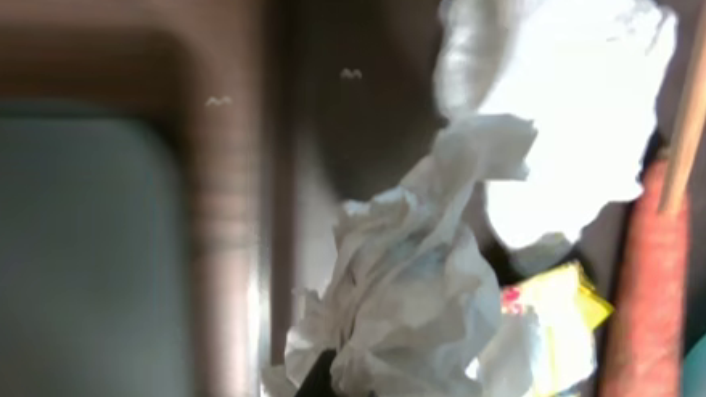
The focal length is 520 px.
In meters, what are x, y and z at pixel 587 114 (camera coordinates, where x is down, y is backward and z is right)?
(-0.025, -0.158, 0.071)

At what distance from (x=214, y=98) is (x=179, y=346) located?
93 millimetres

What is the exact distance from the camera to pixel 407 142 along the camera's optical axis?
0.18m

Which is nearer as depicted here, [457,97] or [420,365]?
[420,365]

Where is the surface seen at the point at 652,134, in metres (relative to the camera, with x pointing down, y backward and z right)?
(-0.023, -0.182, 0.105)

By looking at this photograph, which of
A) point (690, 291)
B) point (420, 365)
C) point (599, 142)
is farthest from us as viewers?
point (690, 291)

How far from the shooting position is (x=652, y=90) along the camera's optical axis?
160 millimetres

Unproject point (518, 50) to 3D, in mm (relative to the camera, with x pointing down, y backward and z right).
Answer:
(-43, -152, 49)

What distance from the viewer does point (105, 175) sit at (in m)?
0.18

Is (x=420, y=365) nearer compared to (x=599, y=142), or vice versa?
(x=420, y=365)

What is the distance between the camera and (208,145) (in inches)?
7.08

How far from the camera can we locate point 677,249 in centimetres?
17.9

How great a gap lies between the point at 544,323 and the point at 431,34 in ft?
0.33

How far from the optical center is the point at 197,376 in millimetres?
201

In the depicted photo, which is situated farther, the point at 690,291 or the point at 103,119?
the point at 690,291

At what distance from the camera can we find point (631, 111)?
160 mm

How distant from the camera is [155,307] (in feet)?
0.63

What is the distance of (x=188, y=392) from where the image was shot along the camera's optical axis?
0.663 feet

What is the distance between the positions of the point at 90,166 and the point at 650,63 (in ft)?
0.60

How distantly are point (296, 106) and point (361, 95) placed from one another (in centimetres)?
2.2

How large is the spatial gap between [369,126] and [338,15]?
0.125 ft

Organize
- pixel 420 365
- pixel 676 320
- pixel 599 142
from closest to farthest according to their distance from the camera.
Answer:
pixel 420 365, pixel 599 142, pixel 676 320

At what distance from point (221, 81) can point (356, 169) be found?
55 mm
